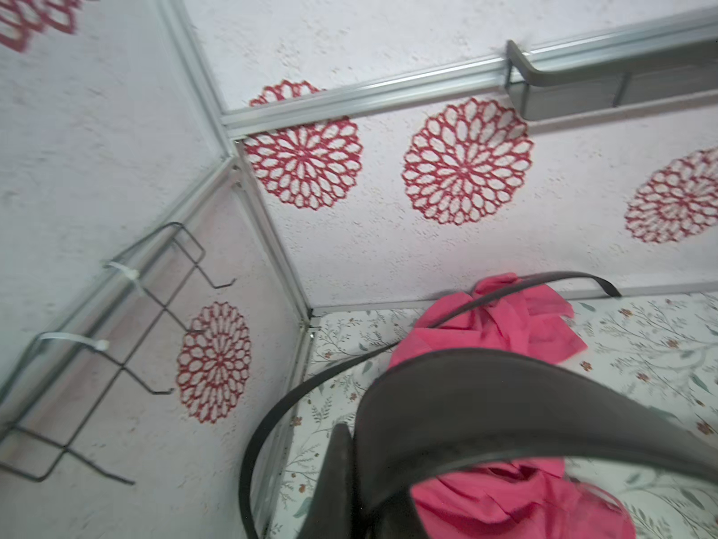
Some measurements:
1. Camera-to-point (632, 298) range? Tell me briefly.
The depth of point (632, 298) is 22.2 inches.
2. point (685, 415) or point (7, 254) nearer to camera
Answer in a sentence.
Between point (685, 415) and point (7, 254), the one more in the foreground is point (7, 254).
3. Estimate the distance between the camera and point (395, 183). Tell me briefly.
The z-distance from the camera to point (395, 183) is 21.4 inches.
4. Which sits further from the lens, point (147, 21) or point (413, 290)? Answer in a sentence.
Of point (413, 290) and point (147, 21), the one with the larger depth is point (413, 290).
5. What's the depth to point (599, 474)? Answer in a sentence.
As far as I can tell, point (599, 474) is 15.8 inches from the camera.
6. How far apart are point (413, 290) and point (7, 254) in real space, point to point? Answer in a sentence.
Measured in 3D, the distance from point (413, 290) to point (7, 254) is 24.4 inches.
